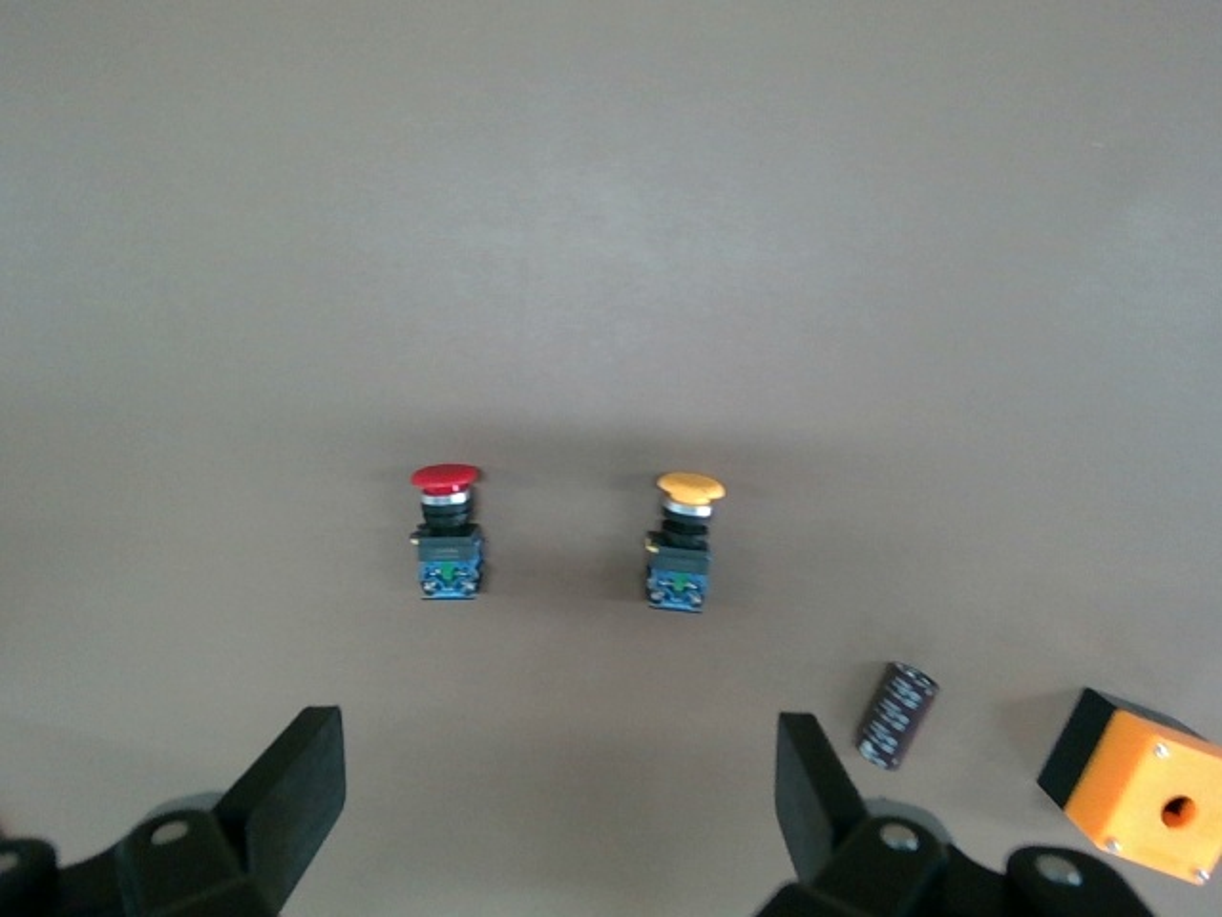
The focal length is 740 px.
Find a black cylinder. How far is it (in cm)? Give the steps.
Pixel: (896, 713)
Endpoints: (870, 762), (917, 668)
Span in pixels = sqrt((917 - 870)^2 + (762 - 668)^2) = 105 px
True span: about 6.7 cm
Distance = focal length * true span / span in pixels = 740 * 6.7 / 105 = 47.2 cm
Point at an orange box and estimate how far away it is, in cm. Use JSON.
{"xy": [1140, 784], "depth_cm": 42.5}
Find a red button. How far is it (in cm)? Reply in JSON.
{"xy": [449, 533], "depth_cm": 43.7}
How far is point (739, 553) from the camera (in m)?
0.465
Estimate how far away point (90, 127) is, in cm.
41.9
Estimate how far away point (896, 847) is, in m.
0.102
